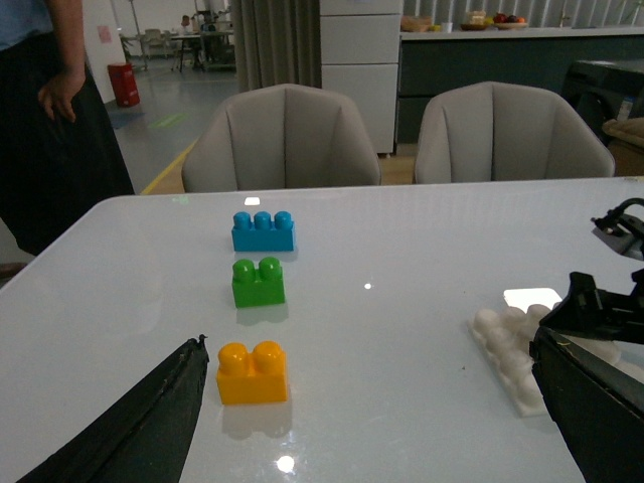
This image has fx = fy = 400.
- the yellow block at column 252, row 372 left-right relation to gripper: left
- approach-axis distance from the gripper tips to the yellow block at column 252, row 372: 184 mm
